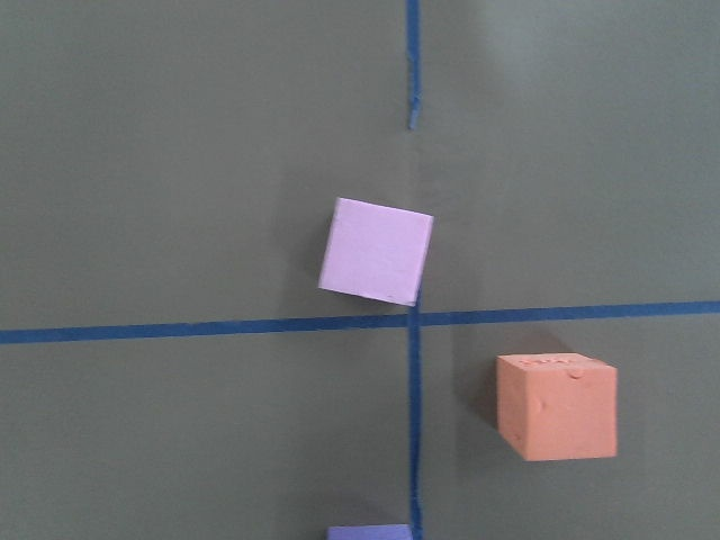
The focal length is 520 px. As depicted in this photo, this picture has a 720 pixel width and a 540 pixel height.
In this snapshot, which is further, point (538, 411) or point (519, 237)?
point (519, 237)

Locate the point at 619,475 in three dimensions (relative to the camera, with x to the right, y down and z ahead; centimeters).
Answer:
(20.6, 16.2, 41.5)

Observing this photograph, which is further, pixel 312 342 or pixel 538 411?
pixel 312 342

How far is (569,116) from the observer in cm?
41.6

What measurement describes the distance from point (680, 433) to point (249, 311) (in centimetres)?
35.7

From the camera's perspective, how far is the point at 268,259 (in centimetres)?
40.2

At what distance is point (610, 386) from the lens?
34.8 centimetres

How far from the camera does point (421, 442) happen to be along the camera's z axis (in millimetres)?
406

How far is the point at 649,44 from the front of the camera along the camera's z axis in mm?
418

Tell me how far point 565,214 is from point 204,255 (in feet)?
0.934

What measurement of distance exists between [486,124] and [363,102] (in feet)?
0.322

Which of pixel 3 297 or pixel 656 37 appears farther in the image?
pixel 656 37

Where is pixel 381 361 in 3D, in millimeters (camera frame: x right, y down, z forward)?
(17, 70, 406)

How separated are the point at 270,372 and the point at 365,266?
0.394 feet

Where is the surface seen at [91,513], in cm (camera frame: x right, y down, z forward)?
(-20.3, 18.2, 39.3)

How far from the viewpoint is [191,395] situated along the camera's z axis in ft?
1.304

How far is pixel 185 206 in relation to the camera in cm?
39.8

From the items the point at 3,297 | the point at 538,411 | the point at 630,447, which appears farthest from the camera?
the point at 630,447

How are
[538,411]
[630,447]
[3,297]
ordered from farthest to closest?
[630,447] > [3,297] > [538,411]

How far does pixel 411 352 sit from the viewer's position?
40.7 cm

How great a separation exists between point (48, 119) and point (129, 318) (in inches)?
6.39

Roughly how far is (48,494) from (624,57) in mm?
562

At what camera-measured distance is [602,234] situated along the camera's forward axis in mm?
417
